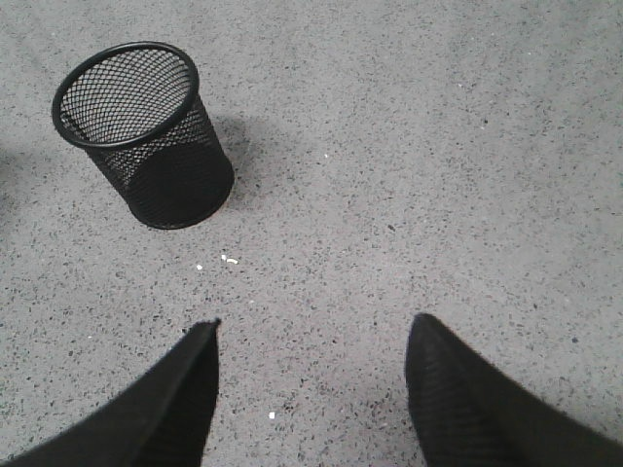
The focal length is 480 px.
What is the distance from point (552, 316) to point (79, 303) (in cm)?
30.2

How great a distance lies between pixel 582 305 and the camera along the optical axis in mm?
286

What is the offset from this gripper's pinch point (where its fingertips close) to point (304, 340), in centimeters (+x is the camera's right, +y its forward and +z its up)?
(-0.7, 17.6, -4.0)

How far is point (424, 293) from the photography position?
0.30 metres

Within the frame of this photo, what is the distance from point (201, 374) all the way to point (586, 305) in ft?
0.87

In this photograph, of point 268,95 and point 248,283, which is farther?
point 268,95

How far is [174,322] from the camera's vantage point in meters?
0.31

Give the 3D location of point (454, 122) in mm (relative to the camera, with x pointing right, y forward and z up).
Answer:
(108, 371, 79)

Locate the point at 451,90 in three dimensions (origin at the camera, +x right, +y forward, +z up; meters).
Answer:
(0.111, 0.389, 0.108)

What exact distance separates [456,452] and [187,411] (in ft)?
0.16

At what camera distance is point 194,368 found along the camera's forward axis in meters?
0.09

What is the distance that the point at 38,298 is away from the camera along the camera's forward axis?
0.33 m

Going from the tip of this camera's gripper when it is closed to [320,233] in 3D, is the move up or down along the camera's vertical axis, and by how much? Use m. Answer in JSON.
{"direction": "up", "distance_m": 0.024}

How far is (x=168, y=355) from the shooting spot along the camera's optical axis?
0.09m

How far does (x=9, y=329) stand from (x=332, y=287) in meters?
0.22

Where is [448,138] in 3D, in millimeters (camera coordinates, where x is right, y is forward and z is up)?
(101, 363, 64)

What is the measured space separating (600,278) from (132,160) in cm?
28.9

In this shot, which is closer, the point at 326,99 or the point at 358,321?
the point at 358,321

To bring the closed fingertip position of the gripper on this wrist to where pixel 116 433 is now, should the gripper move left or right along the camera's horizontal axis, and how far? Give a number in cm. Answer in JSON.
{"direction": "left", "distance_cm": 2.9}

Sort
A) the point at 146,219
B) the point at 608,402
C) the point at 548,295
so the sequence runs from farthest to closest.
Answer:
the point at 146,219 → the point at 548,295 → the point at 608,402

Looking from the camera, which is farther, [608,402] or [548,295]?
[548,295]

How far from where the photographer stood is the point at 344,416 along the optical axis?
0.878 ft

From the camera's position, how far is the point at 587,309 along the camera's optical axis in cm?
28.4

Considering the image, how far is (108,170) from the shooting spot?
0.965 ft

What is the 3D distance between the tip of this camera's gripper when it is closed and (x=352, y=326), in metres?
0.18

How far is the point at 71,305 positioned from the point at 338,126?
23.3 cm

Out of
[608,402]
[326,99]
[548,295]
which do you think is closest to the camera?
[608,402]
